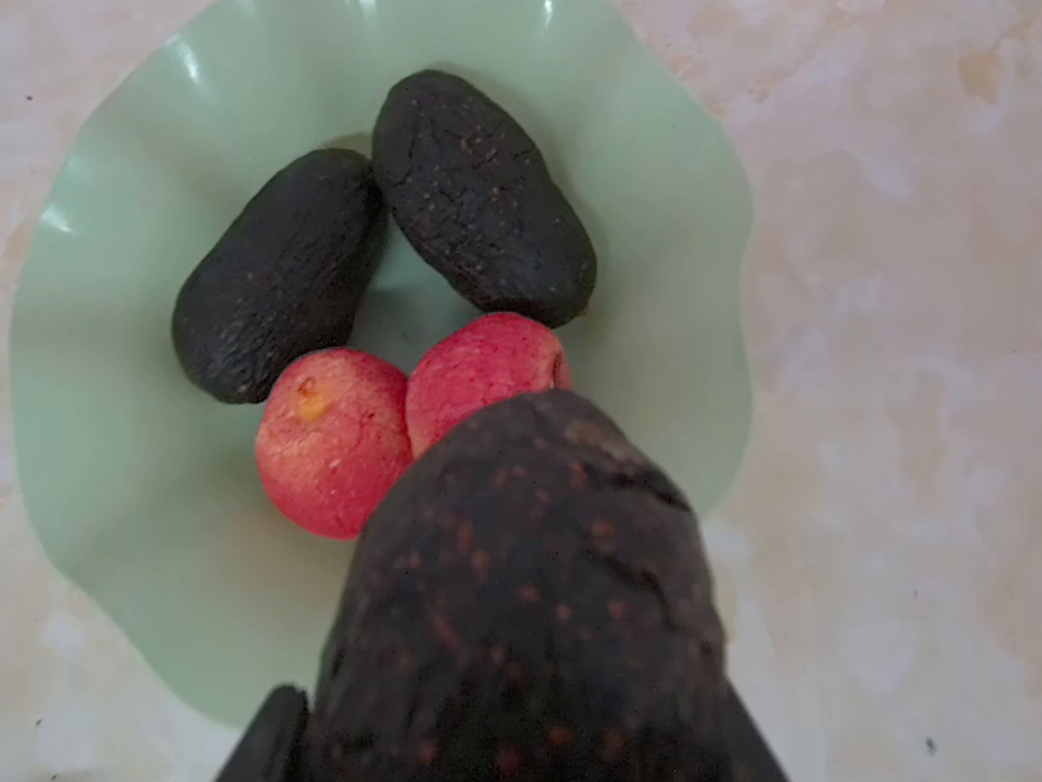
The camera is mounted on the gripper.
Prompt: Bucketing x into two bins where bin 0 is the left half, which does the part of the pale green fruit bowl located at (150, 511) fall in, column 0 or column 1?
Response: column 0

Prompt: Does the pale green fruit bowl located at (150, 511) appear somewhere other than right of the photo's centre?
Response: yes

